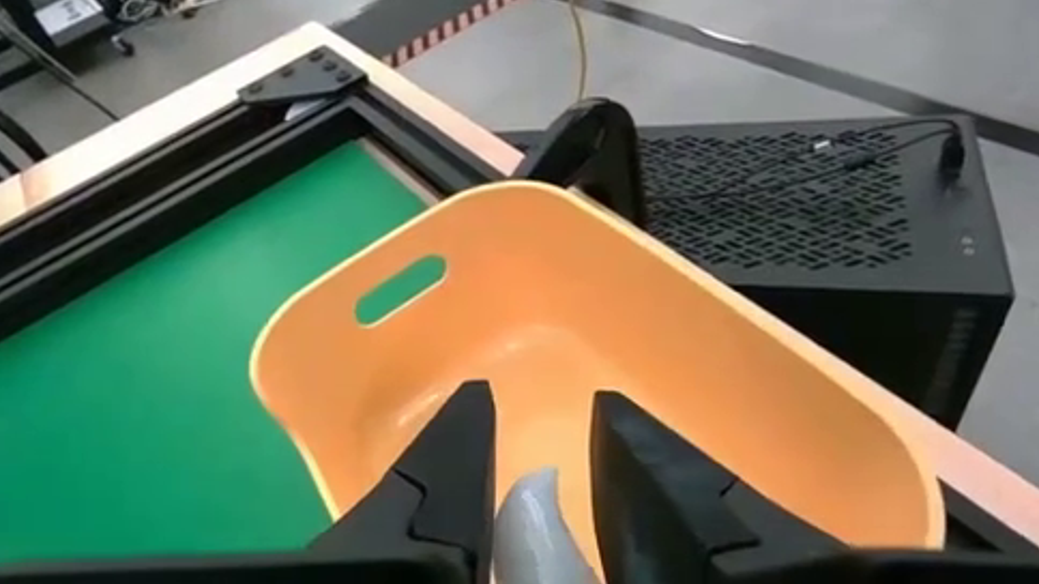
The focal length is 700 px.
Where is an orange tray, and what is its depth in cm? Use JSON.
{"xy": [565, 312], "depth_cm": 23.5}
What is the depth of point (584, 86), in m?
1.857
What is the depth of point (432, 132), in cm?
33.6
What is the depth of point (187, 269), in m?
0.328
